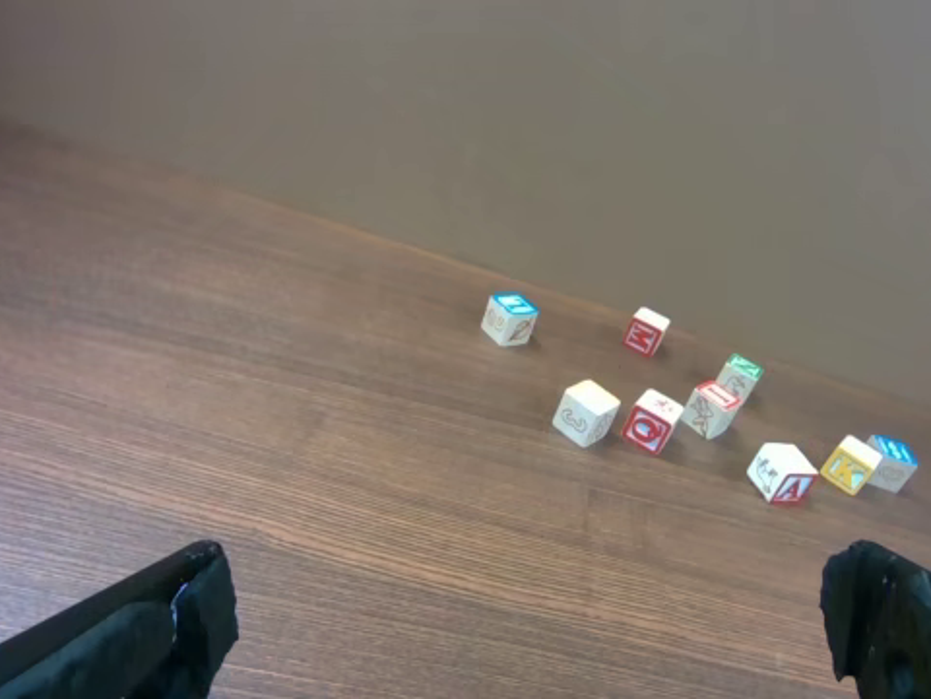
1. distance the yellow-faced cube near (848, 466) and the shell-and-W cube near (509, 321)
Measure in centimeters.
Roughly 28.3 centimeters.
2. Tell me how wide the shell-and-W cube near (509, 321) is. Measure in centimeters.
Roughly 4.1 centimeters.
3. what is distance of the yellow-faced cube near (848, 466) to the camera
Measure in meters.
Roughly 0.478 meters.
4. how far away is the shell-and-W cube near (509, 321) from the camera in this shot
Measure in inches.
Roughly 19.5 inches.
